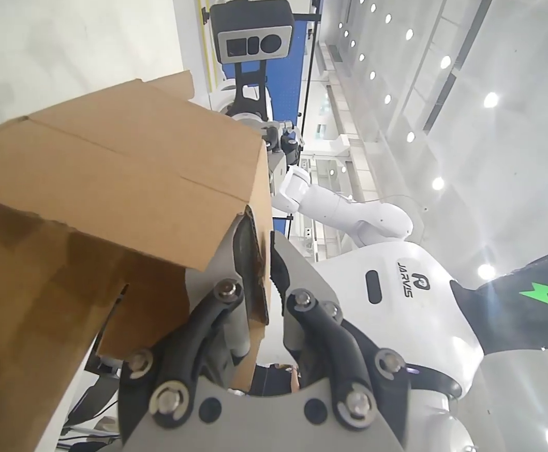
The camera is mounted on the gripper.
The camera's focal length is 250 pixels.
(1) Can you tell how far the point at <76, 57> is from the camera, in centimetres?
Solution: Maybe 27.2 centimetres.
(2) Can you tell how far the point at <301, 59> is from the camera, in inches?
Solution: The point at <301, 59> sits about 110.2 inches away.
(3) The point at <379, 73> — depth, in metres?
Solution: It's about 6.155 metres away.
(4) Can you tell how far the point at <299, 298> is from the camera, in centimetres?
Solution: It's roughly 8.4 centimetres from the lens.
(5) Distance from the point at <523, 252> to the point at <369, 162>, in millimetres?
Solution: It comes to 3727 millimetres.
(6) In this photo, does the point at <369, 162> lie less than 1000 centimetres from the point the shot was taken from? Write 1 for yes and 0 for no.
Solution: 1
